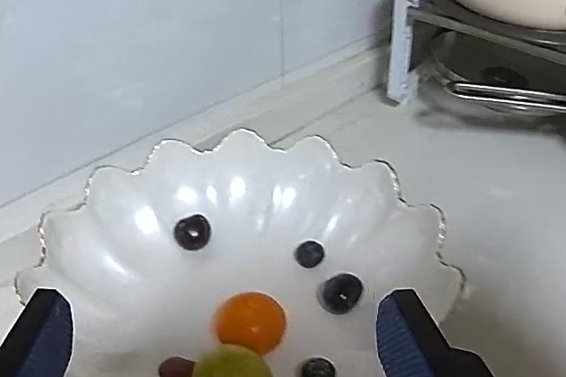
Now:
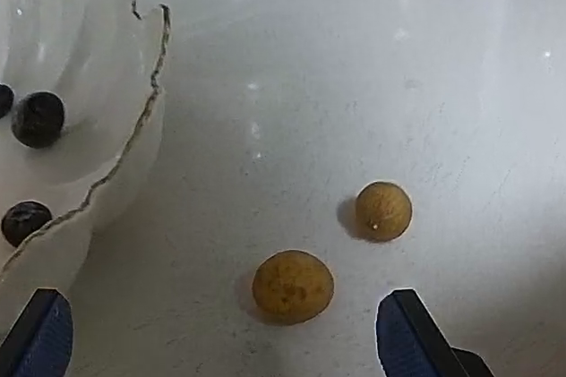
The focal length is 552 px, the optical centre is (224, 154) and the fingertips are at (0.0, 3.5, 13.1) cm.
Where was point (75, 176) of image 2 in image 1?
[360, 348]
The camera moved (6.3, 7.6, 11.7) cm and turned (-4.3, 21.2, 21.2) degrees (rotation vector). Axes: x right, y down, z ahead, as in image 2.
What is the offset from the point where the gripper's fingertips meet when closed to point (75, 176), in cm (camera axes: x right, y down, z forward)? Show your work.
In image 1: (360, 348)
Lens distortion: too large to triangulate
Estimated depth ≈ 24.8 cm
Right of the camera ≈ -6.9 cm
Down from the camera ≈ 1.0 cm
Offset = (right, down, depth) - fingertips = (-6.9, 1.0, 24.8) - (0.0, 3.5, 13.1) = (-6.9, -2.5, 11.7) cm
Between the fingers? no
